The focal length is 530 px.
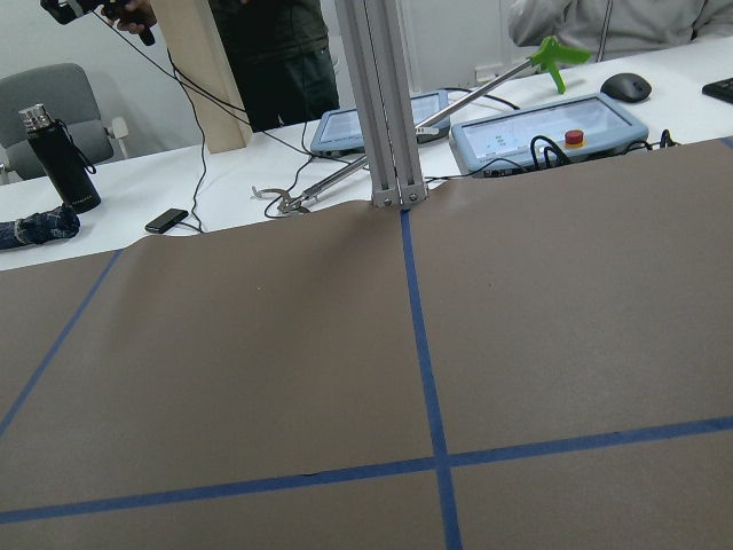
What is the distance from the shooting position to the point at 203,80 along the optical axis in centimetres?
118.3

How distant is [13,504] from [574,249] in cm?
54.5

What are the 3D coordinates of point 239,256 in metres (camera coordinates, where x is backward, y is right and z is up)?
(-0.654, -0.157, 0.021)

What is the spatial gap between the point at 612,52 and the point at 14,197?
156.3 cm

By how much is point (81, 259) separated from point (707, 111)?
41.79 inches

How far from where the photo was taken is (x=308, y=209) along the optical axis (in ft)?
3.084

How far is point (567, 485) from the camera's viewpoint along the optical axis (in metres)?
0.339

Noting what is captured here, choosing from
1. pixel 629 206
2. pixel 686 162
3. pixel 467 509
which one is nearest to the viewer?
pixel 467 509

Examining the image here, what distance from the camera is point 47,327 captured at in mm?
616

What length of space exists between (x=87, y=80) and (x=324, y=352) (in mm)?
2322

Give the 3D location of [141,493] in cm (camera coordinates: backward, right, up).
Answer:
(-40.2, -17.2, -16.8)

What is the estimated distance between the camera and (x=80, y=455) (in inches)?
17.55

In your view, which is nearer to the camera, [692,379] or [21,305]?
[692,379]

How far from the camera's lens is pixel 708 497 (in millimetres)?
315

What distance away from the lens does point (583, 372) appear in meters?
0.406

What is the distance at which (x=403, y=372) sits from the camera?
0.444 metres

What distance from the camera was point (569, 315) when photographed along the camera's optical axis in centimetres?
45.8

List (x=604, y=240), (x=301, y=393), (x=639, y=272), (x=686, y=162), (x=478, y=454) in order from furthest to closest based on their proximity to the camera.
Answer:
1. (x=686, y=162)
2. (x=604, y=240)
3. (x=639, y=272)
4. (x=301, y=393)
5. (x=478, y=454)

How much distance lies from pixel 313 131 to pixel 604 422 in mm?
1041

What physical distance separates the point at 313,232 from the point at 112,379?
28.2 cm

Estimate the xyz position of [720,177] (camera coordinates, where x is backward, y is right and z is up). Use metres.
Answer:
(-0.579, 0.390, 0.106)

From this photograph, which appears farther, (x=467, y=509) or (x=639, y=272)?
(x=639, y=272)

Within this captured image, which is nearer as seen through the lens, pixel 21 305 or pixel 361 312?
pixel 361 312
